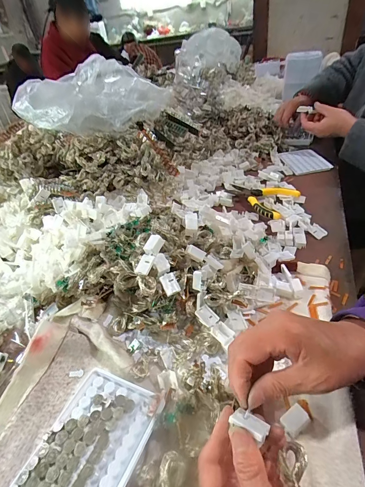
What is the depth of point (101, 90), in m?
0.679
